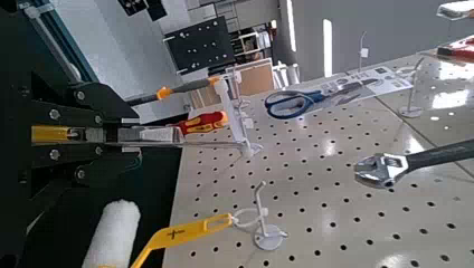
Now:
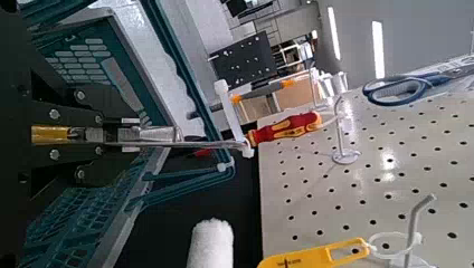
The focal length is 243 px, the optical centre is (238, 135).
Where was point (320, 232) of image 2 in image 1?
[215, 210]
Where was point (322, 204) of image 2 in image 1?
[223, 189]
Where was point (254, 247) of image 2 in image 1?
[164, 224]
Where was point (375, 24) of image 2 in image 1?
[325, 21]
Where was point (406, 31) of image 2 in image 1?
[350, 32]
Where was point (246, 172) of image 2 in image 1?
[170, 160]
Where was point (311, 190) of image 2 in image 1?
[217, 177]
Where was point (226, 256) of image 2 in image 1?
[127, 229]
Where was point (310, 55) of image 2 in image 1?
[268, 44]
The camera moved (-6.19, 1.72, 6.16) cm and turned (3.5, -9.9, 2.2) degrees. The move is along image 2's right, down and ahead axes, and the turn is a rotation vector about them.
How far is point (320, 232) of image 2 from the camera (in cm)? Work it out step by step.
Match in image 1: (215, 210)
Lens distortion: small
With the camera's turn undone = (215, 210) rotated by (-3.5, 9.9, -2.2) degrees = (260, 227)
Parallax in x = 260 − 320 = -60 px
Pixels from centre = 260 − 238 = 22 px
Depth = (focal length × move right − pixels from centre × move ahead) ÷ parallax = (243 × (-6.19) − 22 × 6.16) ÷ (-60) = (-1504.17 − 135.52) ÷ (-60) = -1639.69 ÷ (-60) = 27.3 cm
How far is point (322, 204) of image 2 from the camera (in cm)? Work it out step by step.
Match in image 1: (223, 189)
Lens distortion: small
With the camera's turn undone = (223, 189) rotated by (-3.5, 9.9, -2.2) degrees = (268, 205)
Parallax in x = 268 − 322 = -54 px
Pixels from centre = 268 − 238 = 30 px
Depth = (focal length × move right − pixels from centre × move ahead) ÷ parallax = (243 × (-6.19) − 30 × 6.16) ÷ (-54) = (-1504.17 − 184.8) ÷ (-54) = -1688.97 ÷ (-54) = 31.3 cm
